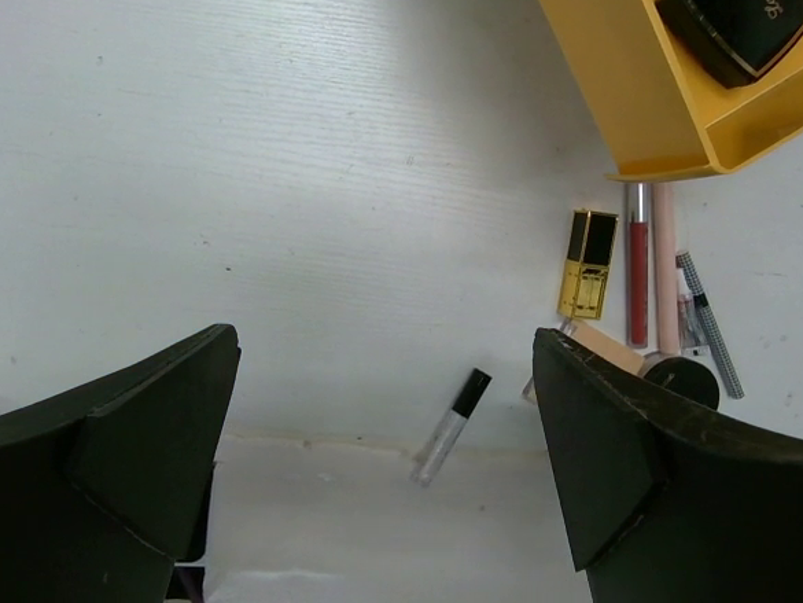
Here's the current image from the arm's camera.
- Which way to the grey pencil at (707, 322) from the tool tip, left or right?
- Right.
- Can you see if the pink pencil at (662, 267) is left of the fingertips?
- No.
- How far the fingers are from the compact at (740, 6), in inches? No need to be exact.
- ~10 inches.
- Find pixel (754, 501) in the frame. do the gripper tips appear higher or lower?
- Higher.
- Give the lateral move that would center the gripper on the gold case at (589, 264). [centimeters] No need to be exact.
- Right: 13 centimeters.
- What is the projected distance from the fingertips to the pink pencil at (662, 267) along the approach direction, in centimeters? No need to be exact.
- ~17 centimeters.
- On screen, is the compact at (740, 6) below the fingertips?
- No.
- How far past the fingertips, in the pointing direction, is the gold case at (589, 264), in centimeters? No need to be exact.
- ~16 centimeters.
